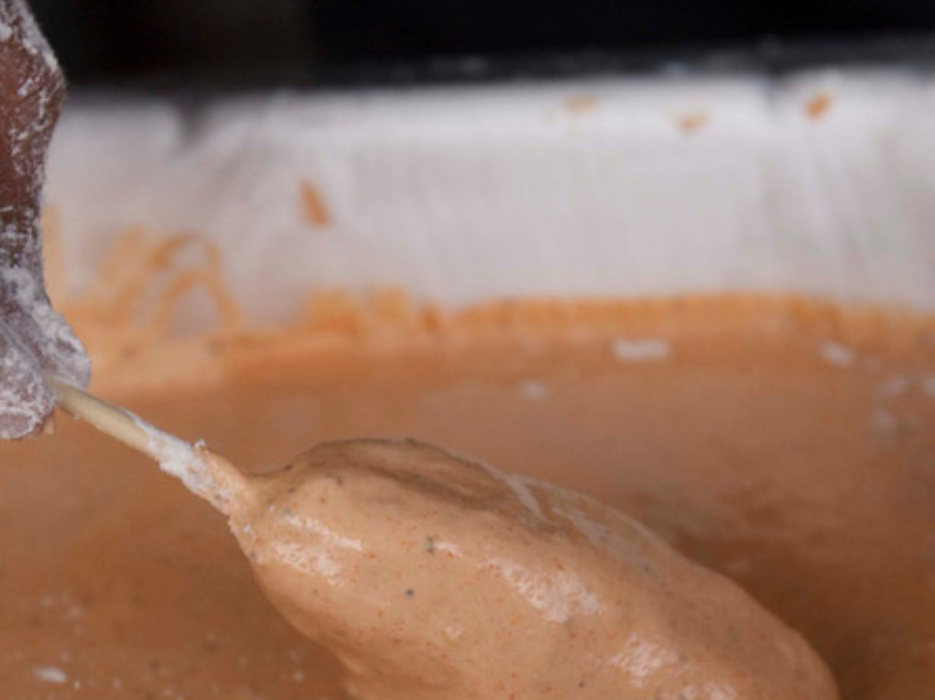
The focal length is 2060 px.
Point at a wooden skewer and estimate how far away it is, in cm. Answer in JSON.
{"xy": [162, 449], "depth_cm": 36.6}
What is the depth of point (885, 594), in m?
0.467
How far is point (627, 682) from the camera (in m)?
0.378
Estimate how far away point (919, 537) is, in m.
0.487
